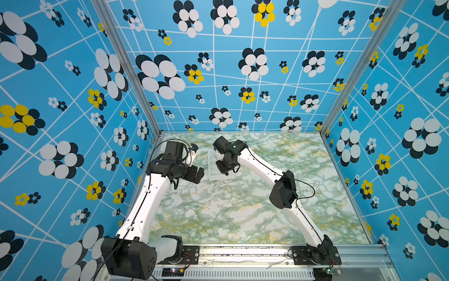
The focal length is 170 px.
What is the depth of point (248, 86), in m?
1.001
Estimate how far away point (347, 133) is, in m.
1.007
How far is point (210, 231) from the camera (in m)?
0.816
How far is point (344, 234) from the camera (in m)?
0.804
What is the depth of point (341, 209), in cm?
87.4
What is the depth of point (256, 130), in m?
1.256
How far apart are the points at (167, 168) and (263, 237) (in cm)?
56.9
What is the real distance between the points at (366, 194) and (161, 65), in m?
1.241
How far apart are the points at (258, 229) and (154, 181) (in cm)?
56.5
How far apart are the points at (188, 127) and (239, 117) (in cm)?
37.4
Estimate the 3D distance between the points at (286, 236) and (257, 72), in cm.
84.4
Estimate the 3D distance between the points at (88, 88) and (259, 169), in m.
0.725
